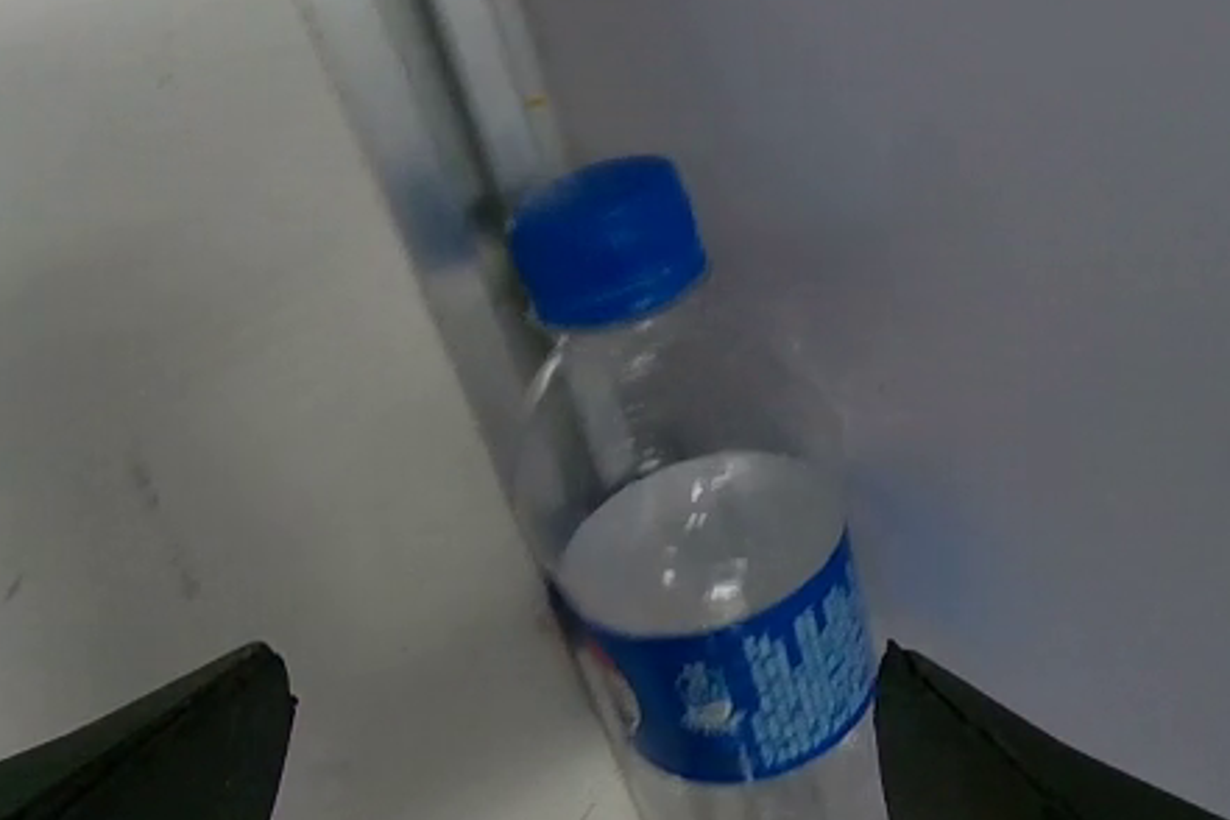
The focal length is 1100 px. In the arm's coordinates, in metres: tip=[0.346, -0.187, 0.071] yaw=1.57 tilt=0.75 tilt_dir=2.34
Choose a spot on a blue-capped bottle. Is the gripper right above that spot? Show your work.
Blue-capped bottle: pixel (676, 472)
Where the gripper would land: (405, 535)
Error right in the image: about 0.049 m
Error up in the image: about 0.007 m
Image right, in the arm's axes = (cos(yaw), sin(yaw)) = (cos(1.57), sin(1.57)) = (0.001, 1.000)
Image up, in the arm's axes = (-sin(yaw), cos(yaw)) = (-1.000, 0.001)
Move = error right * image right + error up * image up = 0.049 * (0.001, 1.000) + 0.007 * (-1.000, 0.001) = (-0.007, 0.049) m
Target = tip + move = (0.346, -0.187) + (-0.007, 0.049) = (0.339, -0.138) m
Length of the move = sqrt((-0.007)^2 + 0.049^2) = 0.049 m
Lined up (within 0.02 m)? 0.049 >= 0.02, so no
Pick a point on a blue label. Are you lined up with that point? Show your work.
Blue label: pixel (746, 701)
Where the gripper would land: (405, 535)
Error right in the image: about 0.048 m
Error up in the image: about -0.030 m
Image right, in the arm's axes = (cos(yaw), sin(yaw)) = (cos(1.57), sin(1.57)) = (0.001, 1.000)
Image up, in the arm's axes = (-sin(yaw), cos(yaw)) = (-1.000, 0.001)
Move = error right * image right + error up * image up = 0.048 * (0.001, 1.000) + (-0.030) * (-1.000, 0.001) = (0.030, 0.048) m
Target = tip + move = (0.346, -0.187) + (0.030, 0.048) = (0.376, -0.139) m
Length of the move = sqrt(0.030^2 + 0.048^2) = 0.057 m
Lined up (within 0.02 m)? 0.057 >= 0.02, so no
